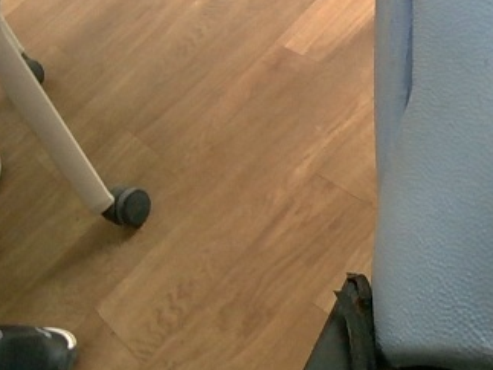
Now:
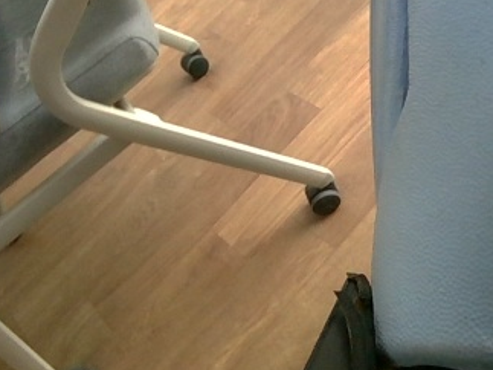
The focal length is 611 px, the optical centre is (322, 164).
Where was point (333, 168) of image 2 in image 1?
hidden
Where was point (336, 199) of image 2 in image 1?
hidden
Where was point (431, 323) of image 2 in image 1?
on the gripper
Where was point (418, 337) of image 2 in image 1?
on the gripper
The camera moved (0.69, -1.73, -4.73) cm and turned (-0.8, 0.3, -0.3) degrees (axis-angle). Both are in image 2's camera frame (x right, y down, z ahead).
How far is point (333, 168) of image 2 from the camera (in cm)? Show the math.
Match in image 1: hidden, so can't triangulate
Depth ≈ 96.9 cm
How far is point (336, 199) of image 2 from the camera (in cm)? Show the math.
Match in image 1: hidden, so can't triangulate
Depth ≈ 90.9 cm
